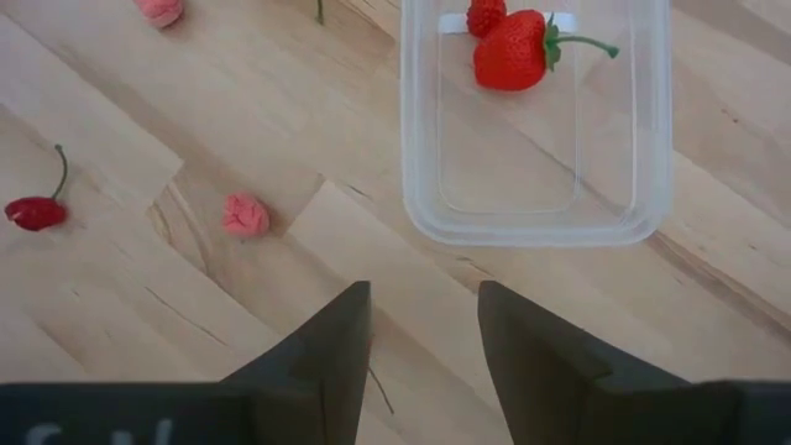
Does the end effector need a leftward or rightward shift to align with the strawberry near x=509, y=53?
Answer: Right, no doubt.
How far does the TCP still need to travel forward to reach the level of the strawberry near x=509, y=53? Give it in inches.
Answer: 5.2 inches.
